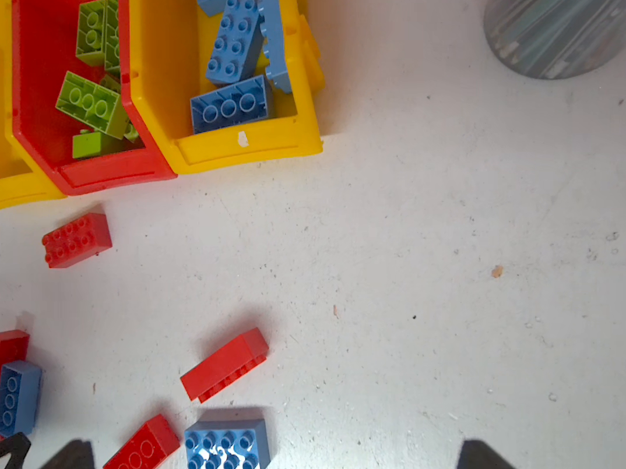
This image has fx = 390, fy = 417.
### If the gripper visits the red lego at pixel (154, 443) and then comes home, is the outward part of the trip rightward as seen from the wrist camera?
no

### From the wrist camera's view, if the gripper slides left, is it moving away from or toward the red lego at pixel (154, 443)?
toward

